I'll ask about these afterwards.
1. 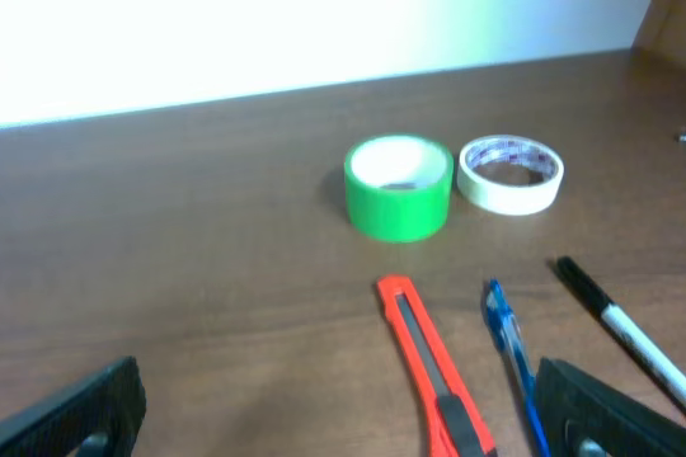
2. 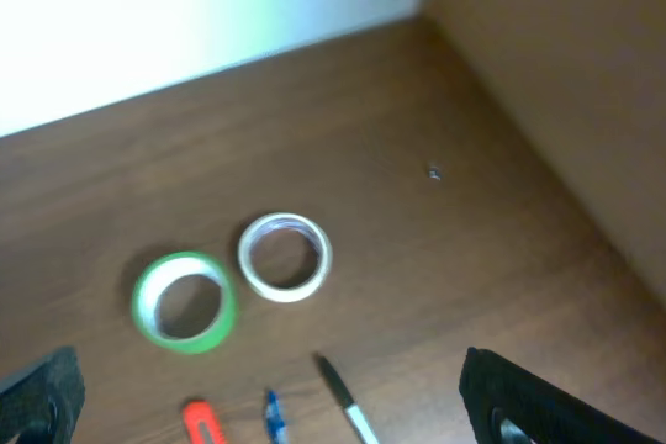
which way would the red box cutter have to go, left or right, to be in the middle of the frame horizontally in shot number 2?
Right.
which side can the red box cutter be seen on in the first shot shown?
Right.
